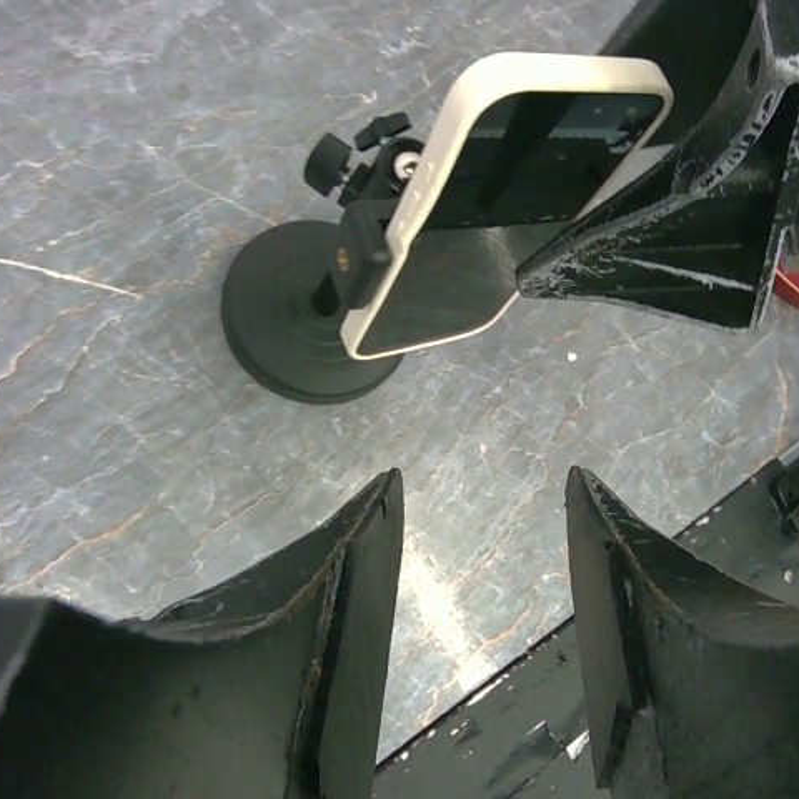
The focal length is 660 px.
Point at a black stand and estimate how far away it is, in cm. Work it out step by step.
Location: (280, 308)
Opposite edges: (258, 235), (339, 401)
Size in the image = sqrt((339 - 258)^2 + (401 - 235)^2) = 185 px
Physical size: about 10.8 cm
Depth = focal length * physical size / size in the image = 660 * 10.8 / 185 = 38.5 cm
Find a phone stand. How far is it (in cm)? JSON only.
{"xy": [300, 275], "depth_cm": 38.3}
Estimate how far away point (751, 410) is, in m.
0.531
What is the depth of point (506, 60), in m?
0.160
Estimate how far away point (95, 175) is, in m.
0.360
